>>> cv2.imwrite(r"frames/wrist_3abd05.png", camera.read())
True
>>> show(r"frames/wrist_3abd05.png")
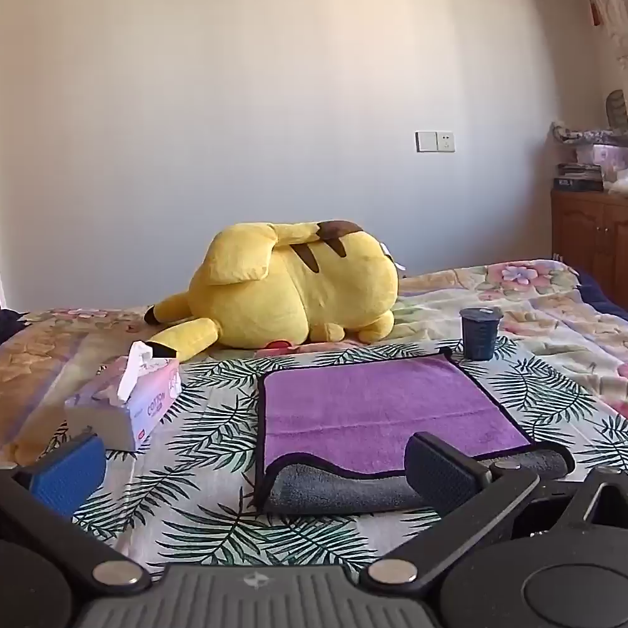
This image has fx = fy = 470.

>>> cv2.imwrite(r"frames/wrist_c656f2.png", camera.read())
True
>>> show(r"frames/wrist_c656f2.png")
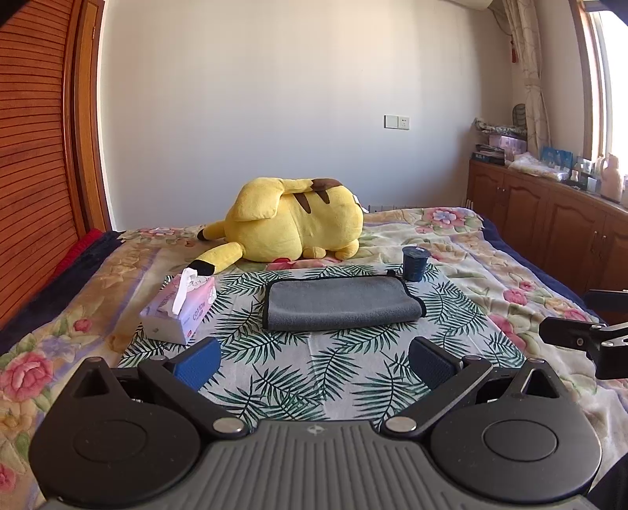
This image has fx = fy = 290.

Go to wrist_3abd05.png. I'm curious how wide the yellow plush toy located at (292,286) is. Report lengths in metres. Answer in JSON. {"estimate_m": 0.211}
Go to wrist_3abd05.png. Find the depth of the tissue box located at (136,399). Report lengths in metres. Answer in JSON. {"estimate_m": 0.483}
